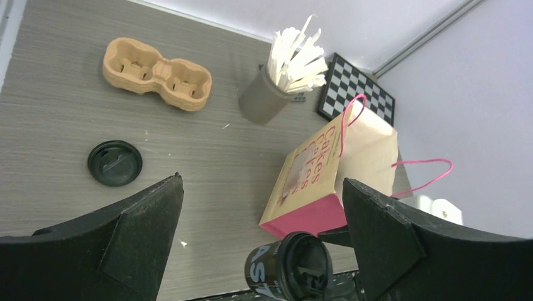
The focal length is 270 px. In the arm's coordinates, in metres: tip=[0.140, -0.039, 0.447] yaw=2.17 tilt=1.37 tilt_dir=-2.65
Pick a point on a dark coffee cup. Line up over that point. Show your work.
Dark coffee cup: at (287, 266)
Going straight down, the gripper lands at: (150, 258)
Offset right in the image ≈ 0.112 m
Offset up in the image ≈ -0.028 m
Image right, in the arm's axes = (cos(yaw), sin(yaw)) = (cos(2.17), sin(2.17)) = (-0.564, 0.826)
Image up, in the arm's axes = (-sin(yaw), cos(yaw)) = (-0.826, -0.564)
Move = offset right × image right + offset up × image up = 0.112 × (-0.564, 0.826) + (-0.028) × (-0.826, -0.564) = (-0.040, 0.108) m
New position = tip + move = (0.140, -0.039) + (-0.040, 0.108) = (0.100, 0.069) m
Length of the move = √((-0.040)² + 0.108²) = 0.115 m
Lined up to begin with (within 0.02 m)? 0.115 ≥ 0.02, so no
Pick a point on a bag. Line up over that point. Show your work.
Bag: at (332, 158)
Going straight down, the gripper lands at: (150, 258)
Offset right in the image ≈ 0.228 m
Offset up in the image ≈ 0.147 m
Image right, in the arm's axes = (cos(yaw), sin(yaw)) = (cos(2.17), sin(2.17)) = (-0.564, 0.826)
Image up, in the arm's axes = (-sin(yaw), cos(yaw)) = (-0.826, -0.564)
Move = offset right × image right + offset up × image up = 0.228 × (-0.564, 0.826) + 0.147 × (-0.826, -0.564) = (-0.250, 0.105) m
New position = tip + move = (0.140, -0.039) + (-0.250, 0.105) = (-0.110, 0.066) m
Length of the move = √((-0.250)² + 0.105²) = 0.271 m
Lined up to begin with (within 0.02 m)? 0.271 ≥ 0.02, so no
